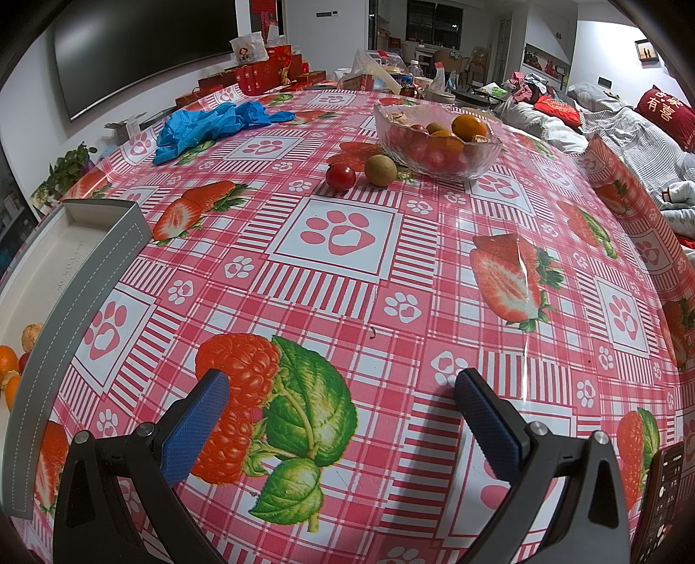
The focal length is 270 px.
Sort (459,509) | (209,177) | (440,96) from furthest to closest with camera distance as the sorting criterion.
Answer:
(440,96) → (209,177) → (459,509)

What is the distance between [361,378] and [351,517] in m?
0.062

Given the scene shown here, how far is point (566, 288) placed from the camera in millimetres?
143

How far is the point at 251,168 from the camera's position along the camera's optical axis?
22.9cm

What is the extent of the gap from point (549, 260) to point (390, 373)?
158mm

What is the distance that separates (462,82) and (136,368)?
277.7cm

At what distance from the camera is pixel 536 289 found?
142 mm

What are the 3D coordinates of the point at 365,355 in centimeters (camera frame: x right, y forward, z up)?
(1.2, 12.1, -2.7)

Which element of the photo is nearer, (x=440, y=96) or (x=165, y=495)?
(x=165, y=495)

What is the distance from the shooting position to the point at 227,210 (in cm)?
18.9

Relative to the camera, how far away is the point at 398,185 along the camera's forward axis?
0.672ft

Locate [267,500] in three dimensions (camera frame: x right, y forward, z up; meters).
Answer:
(-0.029, 0.082, -0.082)

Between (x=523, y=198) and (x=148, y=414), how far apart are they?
33.9cm

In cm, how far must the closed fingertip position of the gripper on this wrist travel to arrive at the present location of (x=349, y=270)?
5.6

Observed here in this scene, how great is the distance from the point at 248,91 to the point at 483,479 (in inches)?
87.91

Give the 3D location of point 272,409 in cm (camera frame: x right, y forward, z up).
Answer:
(-2.9, 10.6, -4.9)

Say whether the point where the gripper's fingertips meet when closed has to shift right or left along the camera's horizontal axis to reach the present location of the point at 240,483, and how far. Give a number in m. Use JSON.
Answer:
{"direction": "left", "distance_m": 0.043}

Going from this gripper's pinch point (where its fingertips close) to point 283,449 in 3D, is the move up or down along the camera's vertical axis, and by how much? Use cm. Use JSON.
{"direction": "down", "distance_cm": 2.6}

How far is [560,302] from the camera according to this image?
136mm

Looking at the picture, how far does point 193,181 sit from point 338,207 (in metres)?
0.161

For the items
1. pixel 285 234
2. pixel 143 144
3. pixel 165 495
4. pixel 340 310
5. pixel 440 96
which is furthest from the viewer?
pixel 440 96

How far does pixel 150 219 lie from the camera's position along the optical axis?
0.630 ft

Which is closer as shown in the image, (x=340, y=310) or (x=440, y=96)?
(x=340, y=310)

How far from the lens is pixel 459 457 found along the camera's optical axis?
0.091 meters

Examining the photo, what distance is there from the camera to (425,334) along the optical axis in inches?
4.98

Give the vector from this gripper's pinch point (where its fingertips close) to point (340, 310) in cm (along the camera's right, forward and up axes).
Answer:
(-0.1, 0.6, 2.9)

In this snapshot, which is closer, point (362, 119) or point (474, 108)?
point (362, 119)
